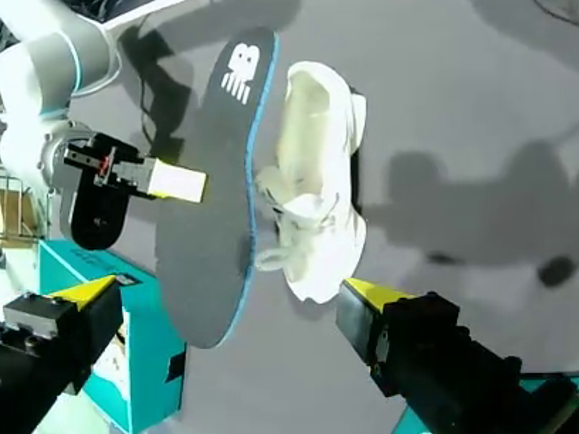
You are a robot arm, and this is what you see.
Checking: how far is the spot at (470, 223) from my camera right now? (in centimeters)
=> 33.5 cm.
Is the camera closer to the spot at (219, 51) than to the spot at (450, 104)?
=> No.
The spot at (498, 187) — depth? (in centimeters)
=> 31.8 cm.
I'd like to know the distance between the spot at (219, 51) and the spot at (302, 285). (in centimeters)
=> 42.6 cm.
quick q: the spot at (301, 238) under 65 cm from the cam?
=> Yes.
